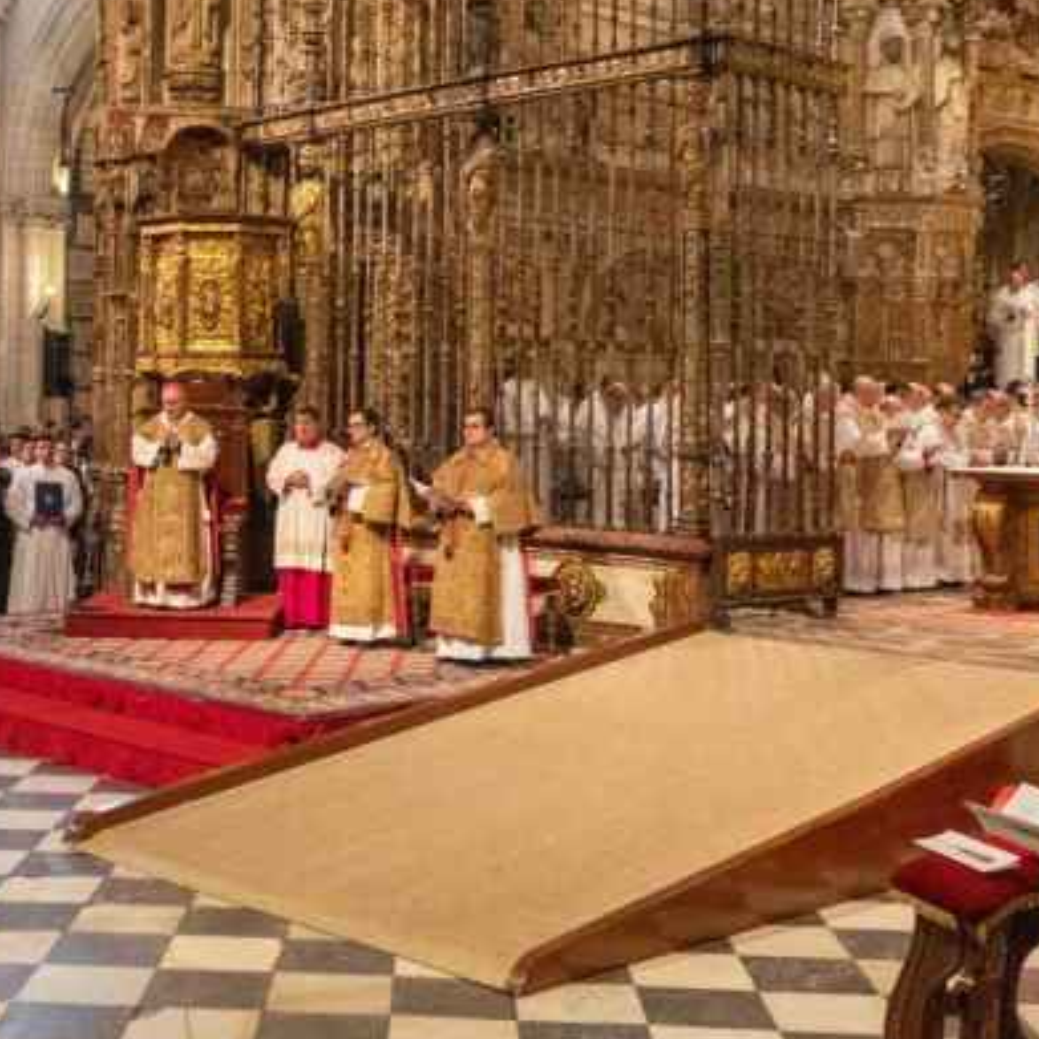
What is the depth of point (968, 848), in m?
4.238
